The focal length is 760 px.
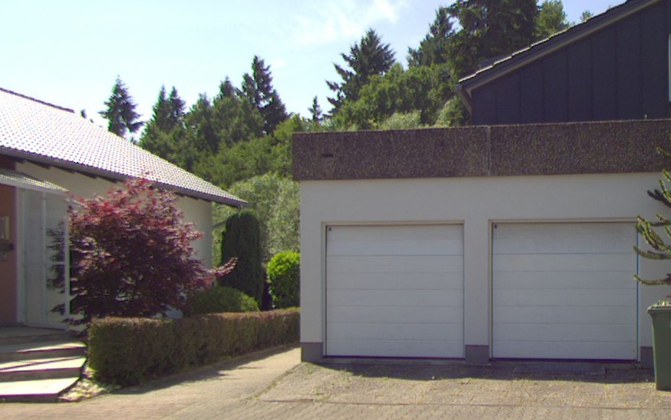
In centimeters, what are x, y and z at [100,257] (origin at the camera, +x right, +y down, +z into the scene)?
(-375, 78, 1309)

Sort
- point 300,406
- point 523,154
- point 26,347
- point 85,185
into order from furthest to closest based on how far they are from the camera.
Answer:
point 85,185 → point 26,347 → point 523,154 → point 300,406

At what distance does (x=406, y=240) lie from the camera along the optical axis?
40.1ft

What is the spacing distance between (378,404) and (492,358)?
3377 mm

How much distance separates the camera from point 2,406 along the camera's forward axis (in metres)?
9.38

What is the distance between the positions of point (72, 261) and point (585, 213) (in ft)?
29.2

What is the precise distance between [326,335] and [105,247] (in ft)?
12.8

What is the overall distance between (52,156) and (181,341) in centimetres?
462

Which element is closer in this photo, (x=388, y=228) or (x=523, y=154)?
(x=523, y=154)

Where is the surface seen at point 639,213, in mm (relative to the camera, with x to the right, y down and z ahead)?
(4311, 17, 10436)

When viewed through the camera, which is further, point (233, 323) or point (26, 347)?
point (233, 323)

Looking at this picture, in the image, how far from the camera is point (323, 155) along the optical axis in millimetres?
12587

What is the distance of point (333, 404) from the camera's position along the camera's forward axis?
880cm

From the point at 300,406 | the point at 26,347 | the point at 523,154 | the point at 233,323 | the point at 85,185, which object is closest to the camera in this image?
the point at 300,406

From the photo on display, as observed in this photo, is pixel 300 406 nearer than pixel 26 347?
Yes

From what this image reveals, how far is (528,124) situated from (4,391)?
790cm

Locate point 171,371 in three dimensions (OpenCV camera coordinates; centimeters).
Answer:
(-263, 254, 1276)

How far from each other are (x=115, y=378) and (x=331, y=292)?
11.4ft

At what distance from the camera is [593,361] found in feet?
35.9

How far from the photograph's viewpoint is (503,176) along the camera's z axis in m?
11.7

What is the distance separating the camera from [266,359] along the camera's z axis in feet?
51.4

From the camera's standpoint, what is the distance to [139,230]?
1331cm

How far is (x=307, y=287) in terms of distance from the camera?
12.5 m
